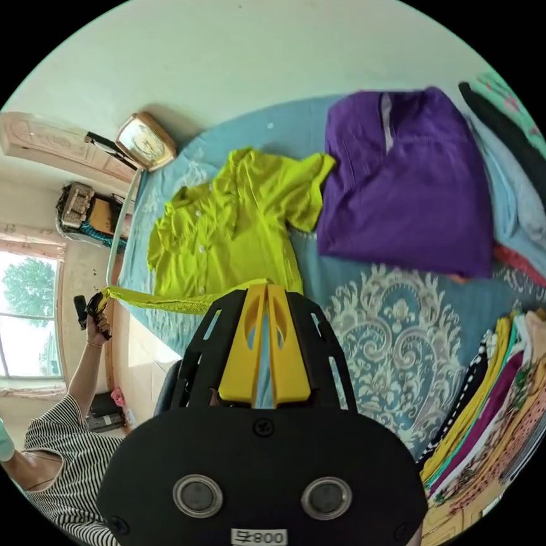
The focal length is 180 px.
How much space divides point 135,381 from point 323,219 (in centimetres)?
335.6

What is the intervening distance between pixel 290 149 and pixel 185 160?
0.67 m

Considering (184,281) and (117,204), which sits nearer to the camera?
(184,281)

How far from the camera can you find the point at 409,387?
0.927 feet

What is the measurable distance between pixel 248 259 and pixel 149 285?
25.36 inches

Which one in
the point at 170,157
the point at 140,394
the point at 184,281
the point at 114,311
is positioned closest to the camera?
the point at 184,281

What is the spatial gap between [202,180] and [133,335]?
8.794ft

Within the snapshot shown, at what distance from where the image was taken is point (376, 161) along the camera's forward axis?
1.053 ft

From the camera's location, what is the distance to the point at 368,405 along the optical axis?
31.3 centimetres

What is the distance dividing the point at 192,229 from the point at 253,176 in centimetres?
31.9

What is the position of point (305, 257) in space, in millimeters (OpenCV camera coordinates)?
(83, -42, 457)

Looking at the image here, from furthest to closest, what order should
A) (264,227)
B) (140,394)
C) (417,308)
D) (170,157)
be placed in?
(140,394), (170,157), (264,227), (417,308)

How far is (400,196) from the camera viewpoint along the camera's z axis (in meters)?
0.27

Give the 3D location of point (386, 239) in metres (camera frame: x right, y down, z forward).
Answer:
(0.213, -0.066, 0.299)

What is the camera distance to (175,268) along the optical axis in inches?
27.55

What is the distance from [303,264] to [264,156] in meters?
0.38

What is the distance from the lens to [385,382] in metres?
0.31

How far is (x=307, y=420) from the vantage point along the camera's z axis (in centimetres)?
4.3

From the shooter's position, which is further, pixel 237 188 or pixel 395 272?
pixel 237 188

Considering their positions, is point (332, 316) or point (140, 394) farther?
point (140, 394)

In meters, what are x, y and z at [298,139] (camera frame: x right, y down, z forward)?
(0.089, -0.453, 0.516)

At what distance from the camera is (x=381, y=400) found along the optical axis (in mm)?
304

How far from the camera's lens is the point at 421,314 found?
0.31 meters
